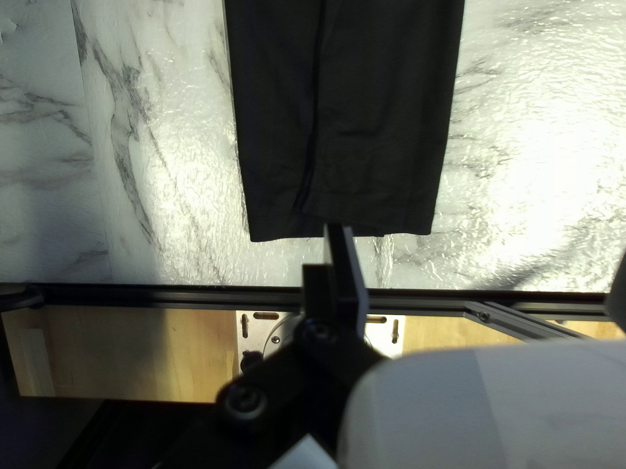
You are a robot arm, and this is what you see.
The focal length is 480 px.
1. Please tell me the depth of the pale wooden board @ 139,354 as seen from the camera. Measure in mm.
574 millimeters
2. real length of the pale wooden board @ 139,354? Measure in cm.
28.1 centimeters
